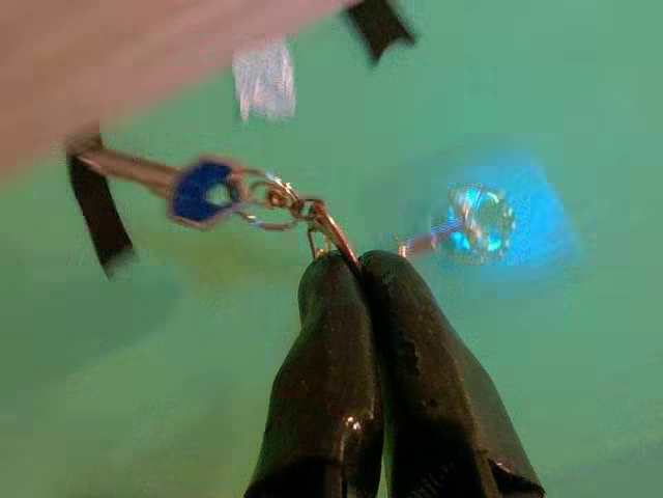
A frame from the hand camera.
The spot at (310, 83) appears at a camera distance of 16.9 cm.
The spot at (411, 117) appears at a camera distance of 15.7 cm.
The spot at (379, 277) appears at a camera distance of 8.0 cm.
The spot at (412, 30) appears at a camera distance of 16.4 cm.
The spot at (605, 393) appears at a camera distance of 12.9 cm.
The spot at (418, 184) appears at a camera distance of 15.1 cm.
